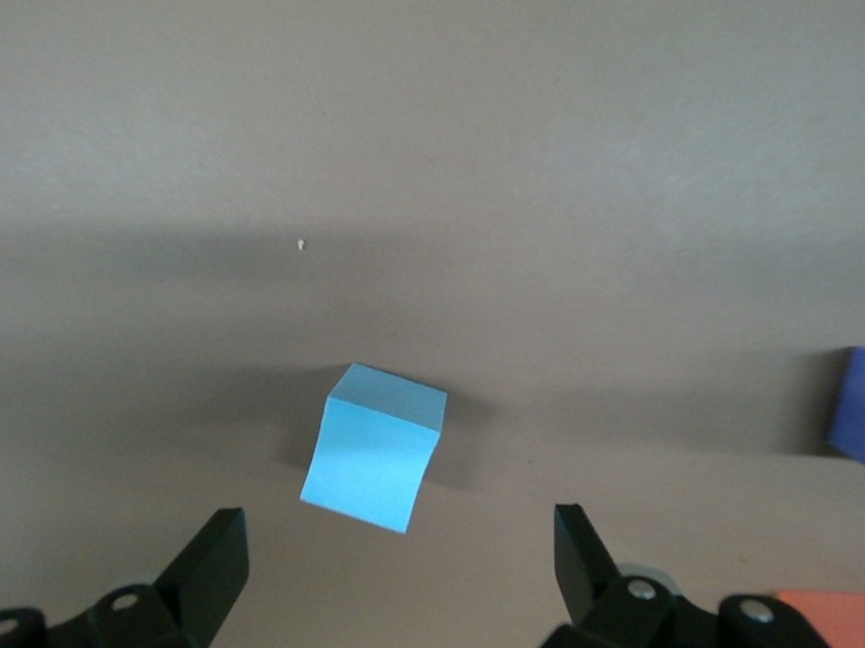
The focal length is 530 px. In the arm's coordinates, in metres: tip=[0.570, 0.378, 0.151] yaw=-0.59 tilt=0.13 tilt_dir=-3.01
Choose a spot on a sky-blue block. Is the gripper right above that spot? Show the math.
Sky-blue block: at (383, 419)
Spot straight below the gripper: (440, 372)
Offset right in the image ≈ -0.023 m
Offset up in the image ≈ -0.003 m
Image right, in the arm's axes = (cos(yaw), sin(yaw)) = (cos(-0.59), sin(-0.59)) = (0.831, -0.556)
Image up, in the arm's axes = (-sin(yaw), cos(yaw)) = (0.556, 0.831)
Move = offset right × image right + offset up × image up = -0.023 × (0.831, -0.556) + (-0.003) × (0.556, 0.831) = (-0.021, 0.010) m
Goal = tip + move = (0.570, 0.378) + (-0.021, 0.010) = (0.549, 0.388) m
Length of the move = √((-0.021)² + 0.010²) = 0.023 m
Lined up (within 0.02 m)? 0.023 ≥ 0.02, so no
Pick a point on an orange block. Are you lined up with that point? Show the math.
Orange block: at (835, 613)
Spot straight below the gripper: (440, 372)
Offset right in the image ≈ 0.246 m
Offset up in the image ≈ -0.153 m
Image right, in the arm's axes = (cos(yaw), sin(yaw)) = (cos(-0.59), sin(-0.59)) = (0.831, -0.556)
Image up, in the arm's axes = (-sin(yaw), cos(yaw)) = (0.556, 0.831)
Move = offset right × image right + offset up × image up = 0.246 × (0.831, -0.556) + (-0.153) × (0.556, 0.831) = (0.119, -0.264) m
Goal = tip + move = (0.570, 0.378) + (0.119, -0.264) = (0.689, 0.114) m
Length of the move = √(0.119² + (-0.264)²) = 0.290 m
Lined up (within 0.02 m)? 0.290 ≥ 0.02, so no
